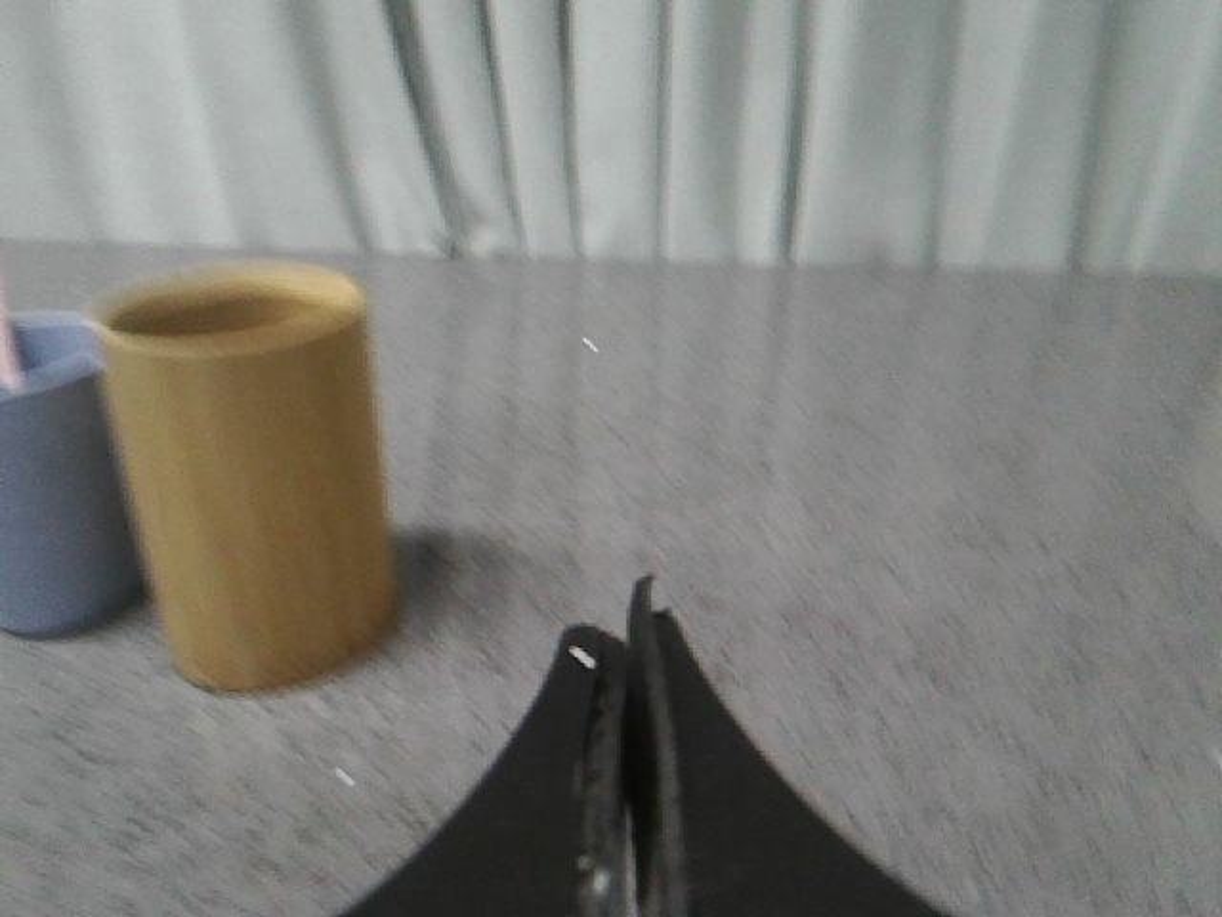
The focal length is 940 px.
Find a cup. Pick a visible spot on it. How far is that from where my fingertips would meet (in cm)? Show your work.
Where the fingertips would meet: at (629, 694), depth ≈ 11.7 cm
Cup: at (54, 476), depth ≈ 32.0 cm
Ahead = object depth − fingertip depth = 32.0 − 11.7 = 20.3 cm
Right of the fingertips ≈ -18.9 cm
Down from the fingertips ≈ -1.8 cm
Distance = √(ahead² + right² + down²) = √(20.3² + (-18.9)² + (-1.8)²) = 27.8 cm
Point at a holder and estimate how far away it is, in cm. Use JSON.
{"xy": [245, 472], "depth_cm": 28.2}
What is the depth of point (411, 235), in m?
0.82
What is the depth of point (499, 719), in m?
0.31
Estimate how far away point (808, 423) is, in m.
0.51
